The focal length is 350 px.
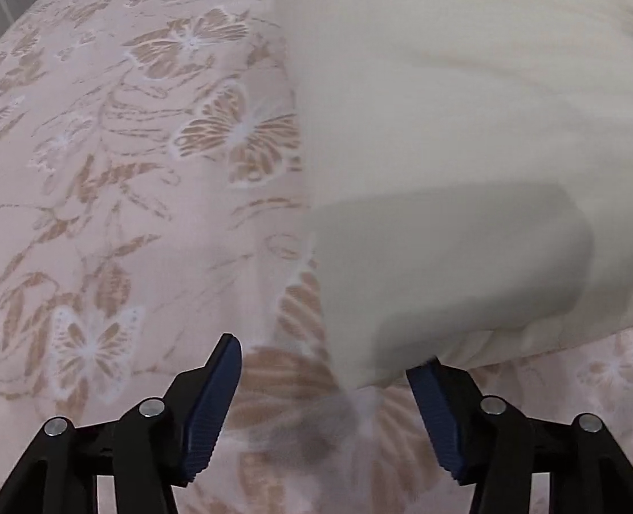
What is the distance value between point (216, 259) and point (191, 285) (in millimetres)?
20

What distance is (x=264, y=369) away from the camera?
0.16 m

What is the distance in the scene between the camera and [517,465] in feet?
0.17

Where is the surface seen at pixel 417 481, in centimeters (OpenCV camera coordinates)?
(4.9, 11.1, 14.1)

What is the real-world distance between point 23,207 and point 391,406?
29.5 centimetres

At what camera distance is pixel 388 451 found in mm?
147

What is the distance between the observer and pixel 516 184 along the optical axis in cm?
7.5

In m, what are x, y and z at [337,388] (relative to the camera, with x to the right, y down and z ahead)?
(0.010, 0.063, 0.159)

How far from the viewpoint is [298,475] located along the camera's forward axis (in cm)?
14.3

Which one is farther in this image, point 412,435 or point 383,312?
point 412,435

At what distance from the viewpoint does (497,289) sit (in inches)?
3.19

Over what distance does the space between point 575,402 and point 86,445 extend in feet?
0.75

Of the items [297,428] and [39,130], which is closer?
[297,428]

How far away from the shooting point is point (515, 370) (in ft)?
0.52

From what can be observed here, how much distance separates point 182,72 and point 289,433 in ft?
0.97

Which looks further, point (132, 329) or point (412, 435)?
point (132, 329)

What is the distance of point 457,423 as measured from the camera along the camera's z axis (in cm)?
7.2

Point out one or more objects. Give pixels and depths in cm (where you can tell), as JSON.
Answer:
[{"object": "bed", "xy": [92, 195], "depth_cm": 21.0}, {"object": "blurred cream quilt", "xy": [491, 103]}]
